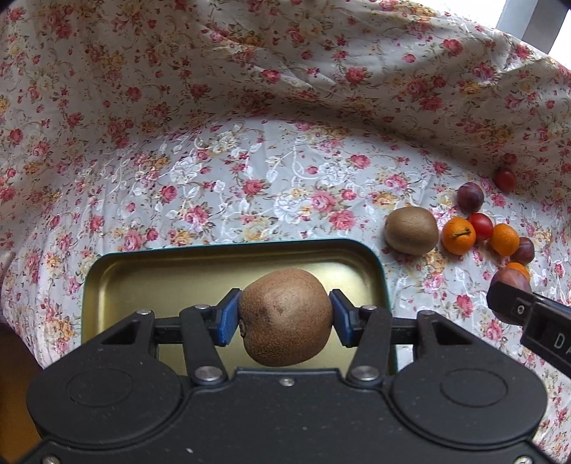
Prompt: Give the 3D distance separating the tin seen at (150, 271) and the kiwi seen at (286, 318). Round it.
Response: 21 cm

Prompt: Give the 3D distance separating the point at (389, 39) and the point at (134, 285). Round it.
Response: 42 cm

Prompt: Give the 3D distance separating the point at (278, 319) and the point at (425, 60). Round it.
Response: 32 cm

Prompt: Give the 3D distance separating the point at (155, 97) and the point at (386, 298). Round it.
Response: 43 cm

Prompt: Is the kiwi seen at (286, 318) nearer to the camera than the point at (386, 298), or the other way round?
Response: the kiwi seen at (286, 318)

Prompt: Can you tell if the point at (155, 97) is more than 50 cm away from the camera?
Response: no

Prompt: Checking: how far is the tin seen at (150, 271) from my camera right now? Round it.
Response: 27 cm

